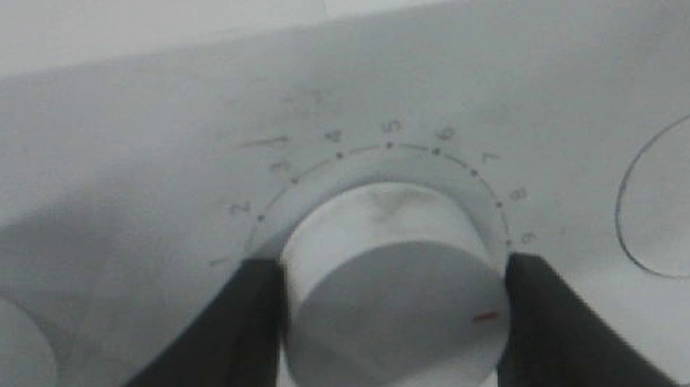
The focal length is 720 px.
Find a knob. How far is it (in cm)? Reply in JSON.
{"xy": [399, 307], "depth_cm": 10.8}
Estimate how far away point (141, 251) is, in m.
0.115
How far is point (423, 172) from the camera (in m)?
0.118
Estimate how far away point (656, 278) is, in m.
0.138
